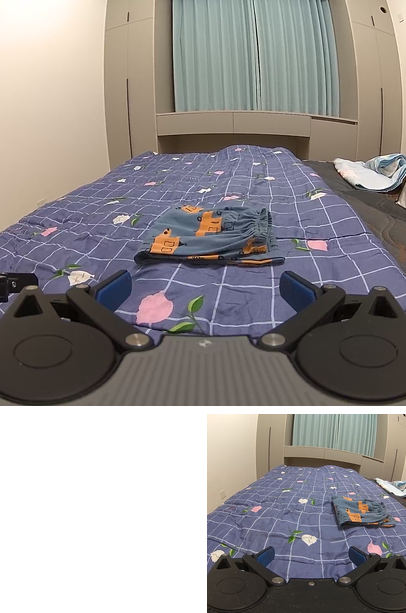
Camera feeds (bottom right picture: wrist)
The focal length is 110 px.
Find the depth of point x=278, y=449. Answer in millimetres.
1724

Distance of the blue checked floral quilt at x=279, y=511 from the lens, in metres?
0.395

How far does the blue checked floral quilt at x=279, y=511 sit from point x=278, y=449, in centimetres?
176.4

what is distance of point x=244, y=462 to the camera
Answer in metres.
1.501

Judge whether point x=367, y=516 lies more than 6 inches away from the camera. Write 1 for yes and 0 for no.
1

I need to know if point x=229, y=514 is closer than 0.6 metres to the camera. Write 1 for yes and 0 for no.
1

